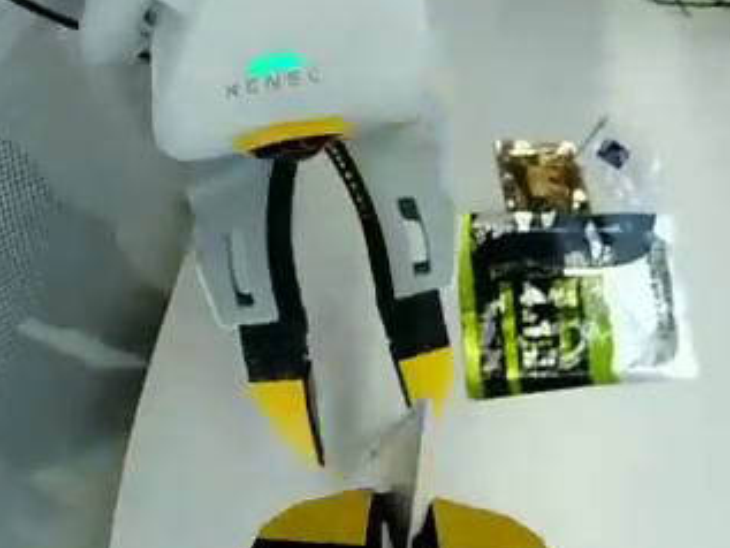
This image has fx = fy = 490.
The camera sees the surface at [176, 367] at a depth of 11 inches.
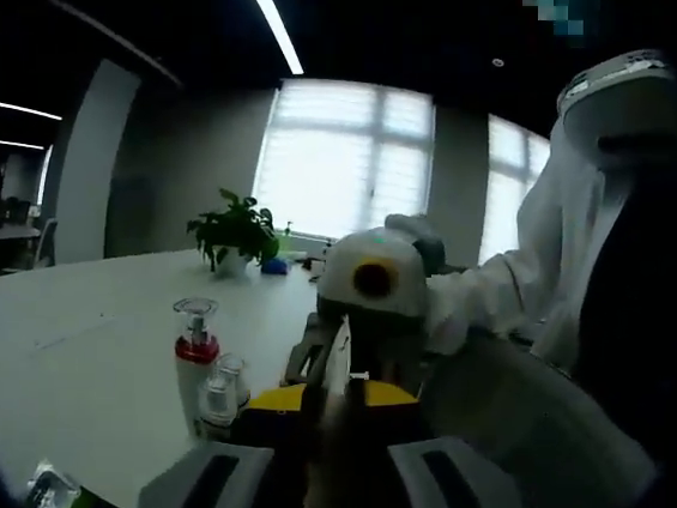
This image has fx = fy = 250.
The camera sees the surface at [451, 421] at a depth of 9 inches.
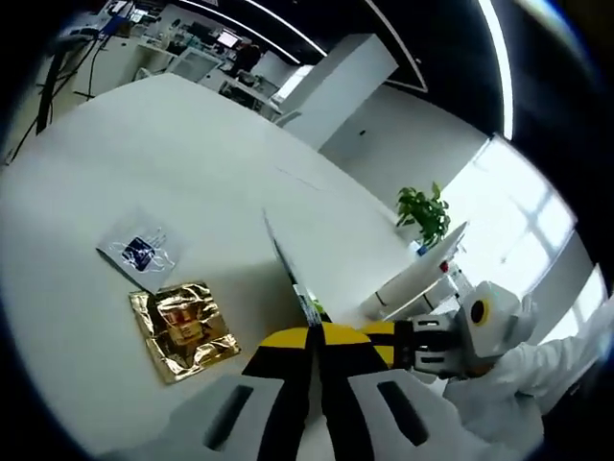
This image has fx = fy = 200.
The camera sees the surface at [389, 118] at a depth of 116 inches.
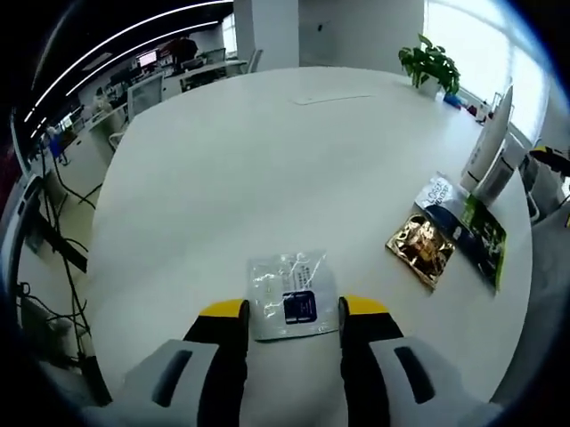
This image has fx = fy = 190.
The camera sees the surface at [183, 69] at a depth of 71 inches.
